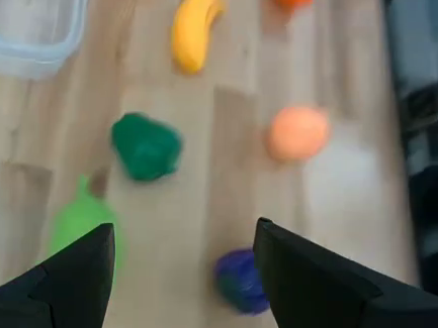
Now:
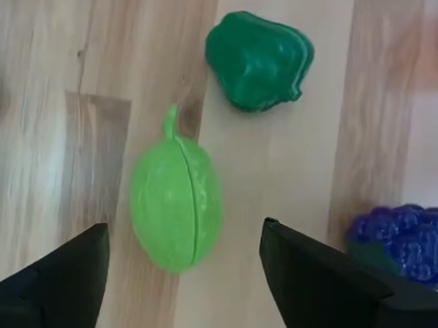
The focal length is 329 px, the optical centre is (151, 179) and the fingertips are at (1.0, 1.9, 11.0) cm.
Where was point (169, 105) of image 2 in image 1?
[82, 175]
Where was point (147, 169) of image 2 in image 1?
[66, 220]
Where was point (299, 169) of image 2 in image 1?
[179, 224]
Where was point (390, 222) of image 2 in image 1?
[236, 259]
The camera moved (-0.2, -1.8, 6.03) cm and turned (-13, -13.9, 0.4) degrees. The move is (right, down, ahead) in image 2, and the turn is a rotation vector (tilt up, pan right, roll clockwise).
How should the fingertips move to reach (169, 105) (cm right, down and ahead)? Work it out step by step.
Match in image 1: (82, 175)
Lens distortion: small
Without the rotation = (82, 175) rotated by (13, 13.9, -0.4) degrees = (162, 100)
Disparity in x = 162 - 169 = -7 px, too small to triangulate
Estimated depth ≈ 20.1 cm
Right of the camera = (x - centre x) · depth / focal length = (169 - 151) · 20.1 / 329 = 1.1 cm
Down from the camera = (y - centre y) · depth / focal length = (105 - 179) · 20.1 / 329 = -4.5 cm
Offset = (right, down, depth) - fingertips = (1.1, -4.5, 20.1) - (1.0, 1.9, 11.0) = (0.1, -6.4, 9.1) cm
Would the fingertips close on that exact spot? no
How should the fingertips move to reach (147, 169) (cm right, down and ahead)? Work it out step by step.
Match in image 1: (66, 220)
Lens distortion: small
Without the rotation = (66, 220) rotated by (13, 13.9, -0.4) degrees = (148, 145)
Disparity in y = 145 - 169 = -24 px
Pixels from centre = 145 - 179 = -34 px
Depth = (focal length · move down - pixels from centre · move ahead) / disparity = (329 · (-1.8) - (-34) · 6.03) / (-24) = (-592.2 - (-205.02)) / (-24) = -387.18 / (-24) = 16.1 cm
Right of the camera = (x - centre x) · depth / focal length = (147 - 151) · 16.1 / 329 = -0.2 cm
Down from the camera = (y - centre y) · depth / focal length = (169 - 179) · 16.1 / 329 = -0.5 cm
Offset = (right, down, depth) - fingertips = (-0.2, -0.5, 16.1) - (1.0, 1.9, 11.0) = (-1.2, -2.4, 5.1) cm
Would the fingertips close on that exact spot? no
